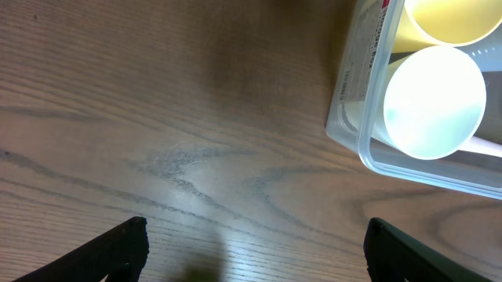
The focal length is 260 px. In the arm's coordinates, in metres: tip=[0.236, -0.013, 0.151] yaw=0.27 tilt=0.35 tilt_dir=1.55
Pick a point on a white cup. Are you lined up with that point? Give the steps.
White cup: at (433, 103)
Spot straight below the gripper: (235, 157)
Gap right in the image ≈ 0.139 m
Gap up in the image ≈ 0.054 m
Image right, in the arm's axes = (cos(yaw), sin(yaw)) = (cos(0.27), sin(0.27)) = (0.964, 0.267)
Image up, in the arm's axes = (-sin(yaw), cos(yaw)) = (-0.267, 0.964)
Move = gap right × image right + gap up × image up = 0.139 × (0.964, 0.267) + 0.054 × (-0.267, 0.964) = (0.120, 0.089) m
New position = tip + move = (0.236, -0.013) + (0.120, 0.089) = (0.356, 0.076) m
Distance to move = √(0.120² + 0.089²) = 0.149 m
Lined up (within 0.02 m)? 0.149 ≥ 0.02, so no
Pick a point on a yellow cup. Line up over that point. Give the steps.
Yellow cup: at (453, 23)
Spot straight below the gripper: (235, 157)
Gap right in the image ≈ 0.161 m
Gap up in the image ≈ 0.114 m
Image right, in the arm's axes = (cos(yaw), sin(yaw)) = (cos(0.27), sin(0.27)) = (0.964, 0.267)
Image up, in the arm's axes = (-sin(yaw), cos(yaw)) = (-0.267, 0.964)
Move = gap right × image right + gap up × image up = 0.161 × (0.964, 0.267) + 0.114 × (-0.267, 0.964) = (0.125, 0.153) m
New position = tip + move = (0.236, -0.013) + (0.125, 0.153) = (0.361, 0.140) m
Distance to move = √(0.125² + 0.153²) = 0.198 m
Already lined up (within 0.02 m)? 0.198 ≥ 0.02, so no
